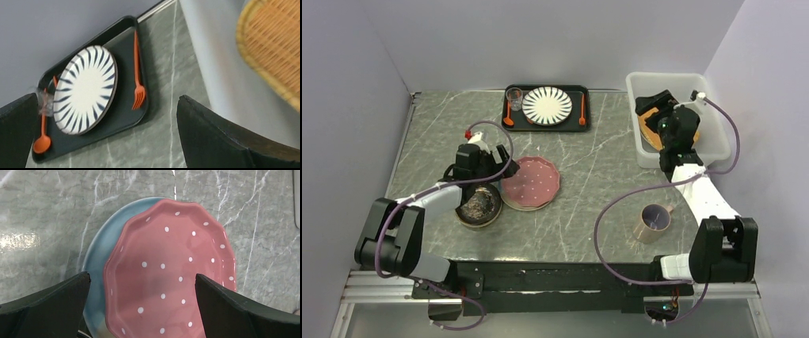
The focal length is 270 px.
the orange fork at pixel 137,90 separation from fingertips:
0.34m
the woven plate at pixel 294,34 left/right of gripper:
right
